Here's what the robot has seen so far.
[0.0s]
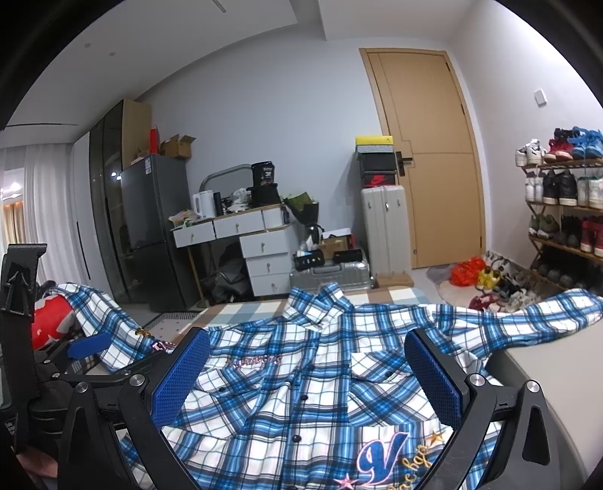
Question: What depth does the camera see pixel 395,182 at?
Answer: 1.40 meters

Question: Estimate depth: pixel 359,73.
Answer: 1.47 meters

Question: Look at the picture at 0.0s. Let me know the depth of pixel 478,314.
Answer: 0.37 meters

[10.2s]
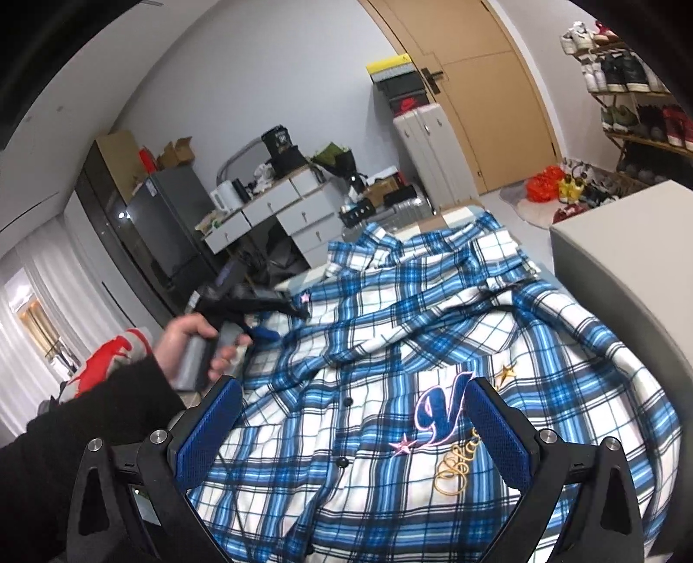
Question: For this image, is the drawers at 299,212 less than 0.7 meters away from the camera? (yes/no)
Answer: no

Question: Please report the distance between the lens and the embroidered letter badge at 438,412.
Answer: 0.22 meters

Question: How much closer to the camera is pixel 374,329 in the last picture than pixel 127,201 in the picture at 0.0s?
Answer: 1.16 meters

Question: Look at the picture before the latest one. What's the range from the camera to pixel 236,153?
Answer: 1.80 meters

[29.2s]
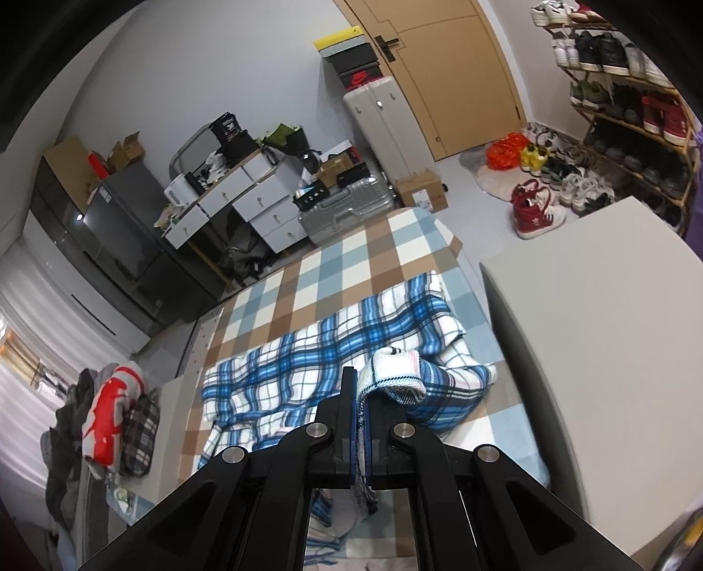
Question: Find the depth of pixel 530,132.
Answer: 1.18 meters

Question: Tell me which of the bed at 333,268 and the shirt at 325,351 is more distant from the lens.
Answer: the bed

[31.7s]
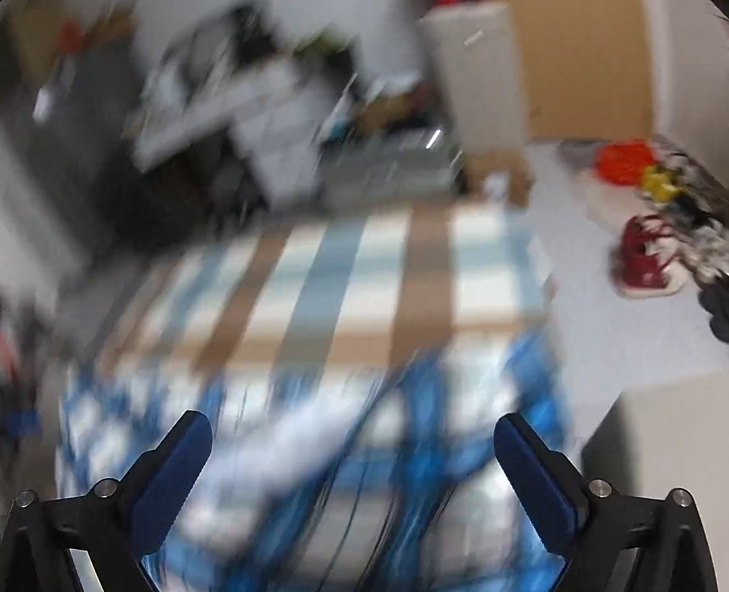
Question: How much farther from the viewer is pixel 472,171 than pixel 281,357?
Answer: 0.70 meters

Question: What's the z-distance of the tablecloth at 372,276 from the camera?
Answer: 0.38 meters

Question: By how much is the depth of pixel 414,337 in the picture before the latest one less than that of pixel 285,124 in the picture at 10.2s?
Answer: 1.19 meters

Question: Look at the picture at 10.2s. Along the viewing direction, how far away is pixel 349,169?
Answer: 1.49 meters

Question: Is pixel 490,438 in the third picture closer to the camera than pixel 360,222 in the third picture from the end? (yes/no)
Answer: yes

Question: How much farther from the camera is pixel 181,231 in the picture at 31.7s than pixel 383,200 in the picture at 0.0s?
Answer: 0.39 meters

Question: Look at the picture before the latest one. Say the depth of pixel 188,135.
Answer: 1.36 meters

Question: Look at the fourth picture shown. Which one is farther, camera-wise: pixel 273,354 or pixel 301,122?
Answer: pixel 301,122

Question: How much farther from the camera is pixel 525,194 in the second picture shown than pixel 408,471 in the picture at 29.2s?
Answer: 1.28 meters

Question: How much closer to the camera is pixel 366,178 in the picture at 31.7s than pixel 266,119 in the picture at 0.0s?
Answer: 0.64 meters

